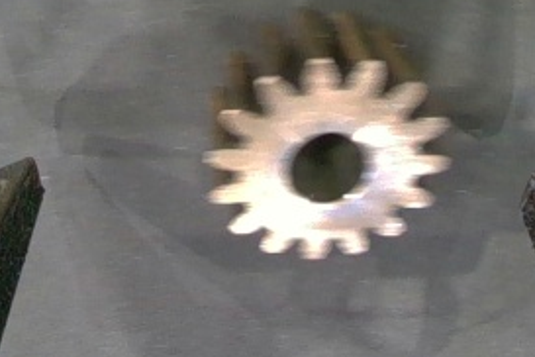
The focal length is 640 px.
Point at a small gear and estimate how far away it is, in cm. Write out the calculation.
Pixel: (340, 120)
Edge pixels: (208, 163), (422, 152)
Span in pixels = √((422 − 208)² + (163 − 152)²) = 214 px
True span ≈ 3.8 cm
Distance from the camera = focal length × true span ÷ span in pixels = 640 × 3.8 ÷ 214 = 11.4 cm
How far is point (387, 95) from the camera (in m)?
0.108
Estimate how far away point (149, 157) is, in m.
0.141
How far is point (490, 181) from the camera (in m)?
0.147
